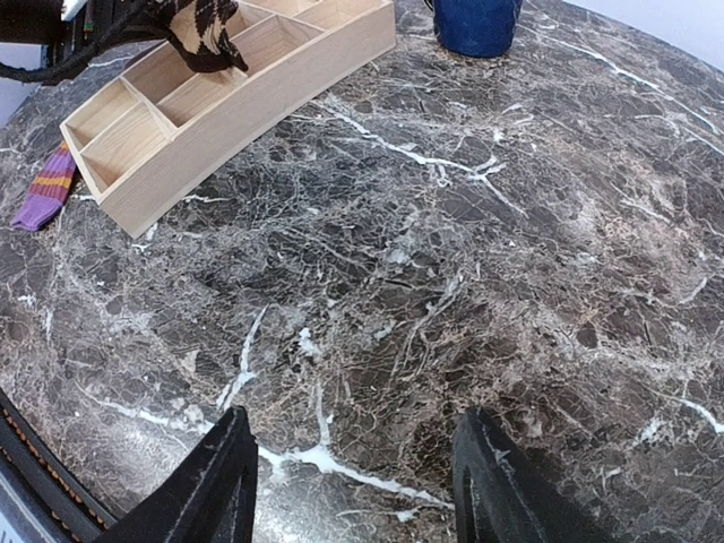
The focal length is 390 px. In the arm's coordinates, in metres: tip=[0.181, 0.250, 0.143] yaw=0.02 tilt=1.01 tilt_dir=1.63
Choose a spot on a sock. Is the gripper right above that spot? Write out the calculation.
Sock: pixel (46, 198)
Spot straight below the gripper: (373, 422)
Error right in the image ≈ -0.330 m
Error up in the image ≈ 0.187 m
Image right, in the arm's axes = (cos(yaw), sin(yaw)) = (cos(0.02), sin(0.02)) = (1.000, 0.020)
Image up, in the arm's axes = (-sin(yaw), cos(yaw)) = (-0.020, 1.000)
Move = error right · image right + error up · image up = -0.330 · (1.000, 0.020) + 0.187 · (-0.020, 1.000) = (-0.334, 0.180) m
Goal = tip + move = (0.181, 0.250) + (-0.334, 0.180) = (-0.153, 0.430) m
Length of the move = √((-0.334)² + 0.180²) = 0.379 m
Lined up (within 0.02 m)? 0.379 ≥ 0.02, so no
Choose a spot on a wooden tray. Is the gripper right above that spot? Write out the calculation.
Wooden tray: pixel (160, 129)
Spot straight below the gripper: (373, 422)
Error right in the image ≈ -0.165 m
Error up in the image ≈ 0.207 m
Image right, in the arm's axes = (cos(yaw), sin(yaw)) = (cos(0.02), sin(0.02)) = (1.000, 0.020)
Image up, in the arm's axes = (-sin(yaw), cos(yaw)) = (-0.020, 1.000)
Move = error right · image right + error up · image up = -0.165 · (1.000, 0.020) + 0.207 · (-0.020, 1.000) = (-0.169, 0.204) m
Goal = tip + move = (0.181, 0.250) + (-0.169, 0.204) = (0.012, 0.454) m
Length of the move = √((-0.169)² + 0.204²) = 0.265 m
Lined up (within 0.02 m)? 0.265 ≥ 0.02, so no
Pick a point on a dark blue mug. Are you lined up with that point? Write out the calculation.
Dark blue mug: pixel (471, 27)
Spot straight below the gripper: (373, 422)
Error right in the image ≈ 0.098 m
Error up in the image ≈ 0.320 m
Image right, in the arm's axes = (cos(yaw), sin(yaw)) = (cos(0.02), sin(0.02)) = (1.000, 0.020)
Image up, in the arm's axes = (-sin(yaw), cos(yaw)) = (-0.020, 1.000)
Move = error right · image right + error up · image up = 0.098 · (1.000, 0.020) + 0.320 · (-0.020, 1.000) = (0.092, 0.322) m
Goal = tip + move = (0.181, 0.250) + (0.092, 0.322) = (0.273, 0.572) m
Length of the move = √(0.092² + 0.322²) = 0.335 m
Lined up (within 0.02 m)? 0.335 ≥ 0.02, so no
